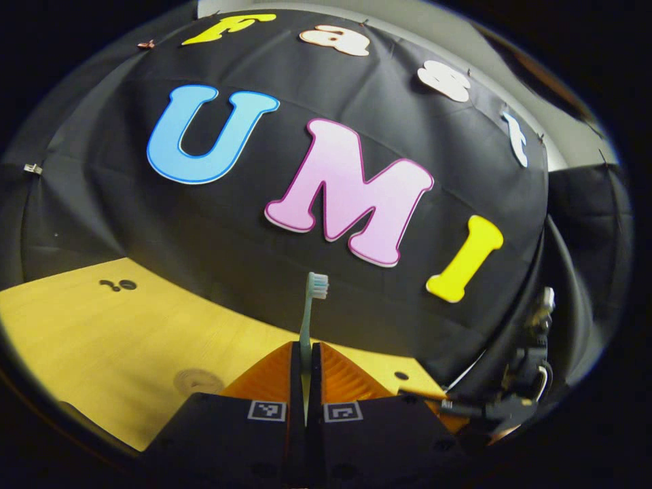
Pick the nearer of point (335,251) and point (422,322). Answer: point (335,251)
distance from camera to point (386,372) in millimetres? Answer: 539 mm
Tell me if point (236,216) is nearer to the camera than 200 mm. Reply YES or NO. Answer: NO
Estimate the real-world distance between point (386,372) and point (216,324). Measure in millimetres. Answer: 516 mm
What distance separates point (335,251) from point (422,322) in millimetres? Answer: 404 mm
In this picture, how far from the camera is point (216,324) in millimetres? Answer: 467 mm
